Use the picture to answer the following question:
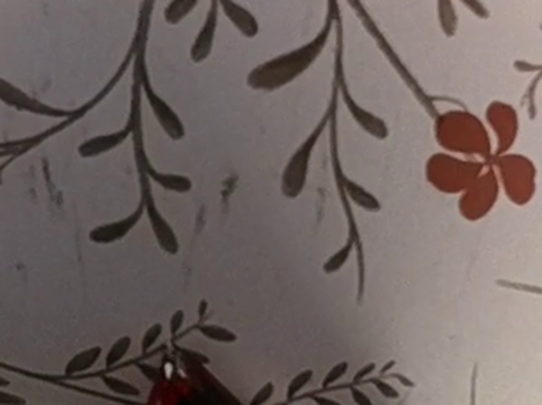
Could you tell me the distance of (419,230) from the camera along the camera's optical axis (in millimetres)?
92

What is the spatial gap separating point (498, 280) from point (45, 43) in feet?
0.259

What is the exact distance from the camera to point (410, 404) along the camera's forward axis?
0.100m

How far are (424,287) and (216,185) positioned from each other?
3.7 cm

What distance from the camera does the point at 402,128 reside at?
88mm

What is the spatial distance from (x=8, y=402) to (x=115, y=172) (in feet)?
0.152

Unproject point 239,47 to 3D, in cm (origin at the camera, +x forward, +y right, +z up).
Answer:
(8.4, -0.4, 2.2)

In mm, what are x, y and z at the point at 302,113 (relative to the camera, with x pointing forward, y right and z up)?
(87, 5, 13)

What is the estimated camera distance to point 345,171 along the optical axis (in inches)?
3.51

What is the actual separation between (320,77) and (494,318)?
0.162 ft

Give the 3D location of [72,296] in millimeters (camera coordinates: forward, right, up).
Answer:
(92, -31, -15)

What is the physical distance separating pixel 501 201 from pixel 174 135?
0.168ft

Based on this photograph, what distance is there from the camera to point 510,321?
0.320ft

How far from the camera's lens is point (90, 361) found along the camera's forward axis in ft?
0.310

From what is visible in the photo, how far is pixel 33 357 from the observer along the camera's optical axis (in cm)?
9.4

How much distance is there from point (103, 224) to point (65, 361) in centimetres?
2.5

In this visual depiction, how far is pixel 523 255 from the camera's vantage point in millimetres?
95

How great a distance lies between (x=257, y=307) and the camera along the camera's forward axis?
0.094m
